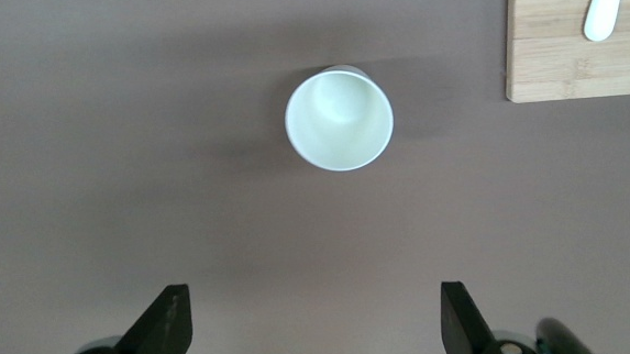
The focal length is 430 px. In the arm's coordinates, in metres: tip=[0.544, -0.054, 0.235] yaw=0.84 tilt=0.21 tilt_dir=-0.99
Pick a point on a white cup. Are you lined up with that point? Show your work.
White cup: at (339, 121)
Going straight down, the gripper lands at: (341, 123)
Gap right in the image ≈ -0.002 m
Gap up in the image ≈ 0.001 m
Image right, in the arm's axes = (cos(yaw), sin(yaw)) = (cos(0.84), sin(0.84)) = (0.667, 0.745)
Image up, in the arm's axes = (-sin(yaw), cos(yaw)) = (-0.745, 0.667)
Move = gap right · image right + gap up · image up = -0.002 · (0.667, 0.745) + 0.001 · (-0.745, 0.667) = (-0.002, -0.001) m
Goal = tip + move = (0.544, -0.054) + (-0.002, -0.001) = (0.542, -0.055) m
Length of the move = √((-0.002)² + (-0.001)²) = 0.002 m
Lined up (within 0.02 m)? 0.002 < 0.02, so yes
